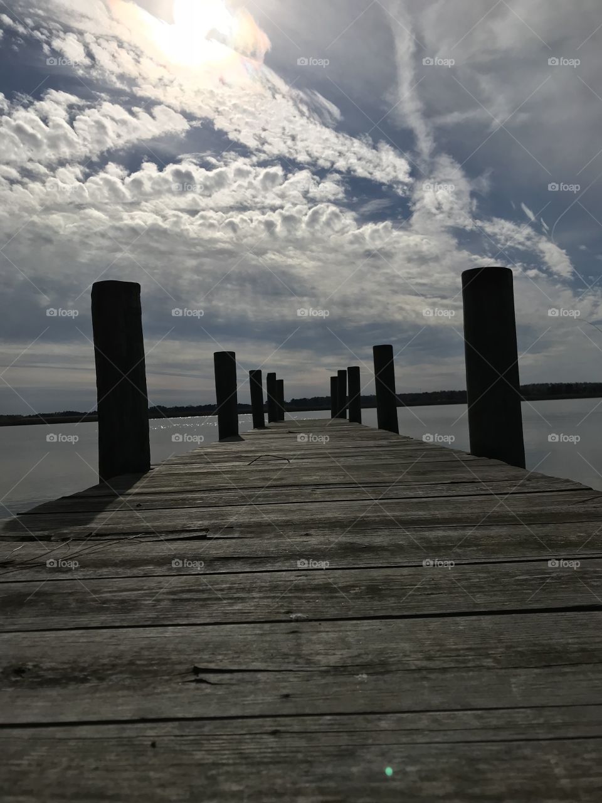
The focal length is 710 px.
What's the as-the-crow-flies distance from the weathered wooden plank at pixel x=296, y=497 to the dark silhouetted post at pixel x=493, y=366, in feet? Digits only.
3.0

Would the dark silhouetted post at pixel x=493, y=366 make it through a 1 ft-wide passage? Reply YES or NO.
YES

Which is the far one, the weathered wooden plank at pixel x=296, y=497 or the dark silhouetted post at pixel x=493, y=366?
dark silhouetted post

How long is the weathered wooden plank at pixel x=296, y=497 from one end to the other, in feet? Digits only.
5.4

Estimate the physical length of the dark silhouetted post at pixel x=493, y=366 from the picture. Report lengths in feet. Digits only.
2.3

